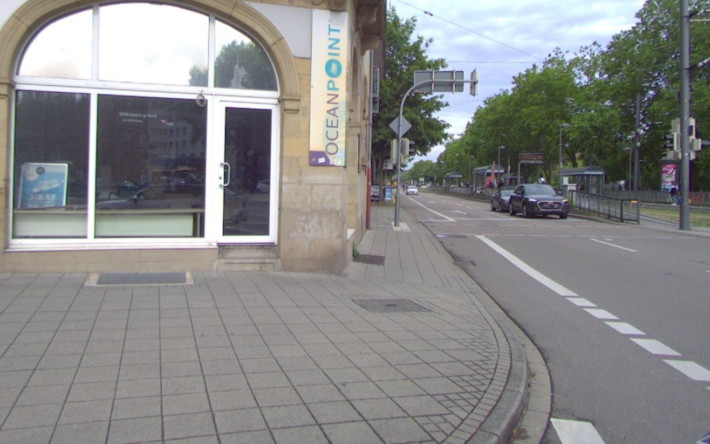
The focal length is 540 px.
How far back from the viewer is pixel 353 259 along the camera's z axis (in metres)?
10.1

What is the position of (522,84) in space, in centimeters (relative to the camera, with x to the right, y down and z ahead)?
(2246, -1804, 7509)

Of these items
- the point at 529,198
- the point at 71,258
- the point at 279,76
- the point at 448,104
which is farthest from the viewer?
the point at 448,104

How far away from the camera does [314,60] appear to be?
25.1 feet

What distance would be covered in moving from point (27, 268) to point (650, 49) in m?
63.9

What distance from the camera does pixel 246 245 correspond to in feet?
25.4

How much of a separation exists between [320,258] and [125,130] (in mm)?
6618

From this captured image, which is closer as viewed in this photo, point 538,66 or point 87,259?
point 87,259

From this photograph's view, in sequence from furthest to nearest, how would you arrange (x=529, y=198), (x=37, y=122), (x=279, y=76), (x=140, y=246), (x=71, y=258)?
(x=529, y=198), (x=37, y=122), (x=279, y=76), (x=140, y=246), (x=71, y=258)

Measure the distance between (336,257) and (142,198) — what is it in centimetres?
603

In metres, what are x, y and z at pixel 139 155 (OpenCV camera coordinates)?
(-4.97, -1.46, 11.76)

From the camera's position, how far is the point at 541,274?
10.3m

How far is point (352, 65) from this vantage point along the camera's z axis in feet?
28.2

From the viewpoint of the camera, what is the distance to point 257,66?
7.61 metres

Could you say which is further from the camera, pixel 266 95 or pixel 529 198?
pixel 529 198

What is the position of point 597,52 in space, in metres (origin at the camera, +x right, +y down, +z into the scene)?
(31.82, -21.86, 74.43)

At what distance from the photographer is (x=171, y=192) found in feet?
38.4

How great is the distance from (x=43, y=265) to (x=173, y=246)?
1.67 meters

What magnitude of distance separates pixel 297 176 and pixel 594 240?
1084 centimetres

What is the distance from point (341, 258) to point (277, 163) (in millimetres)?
1660

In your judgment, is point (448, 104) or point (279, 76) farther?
point (448, 104)

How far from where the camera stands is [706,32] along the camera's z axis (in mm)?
52900

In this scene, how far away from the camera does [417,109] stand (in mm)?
36887
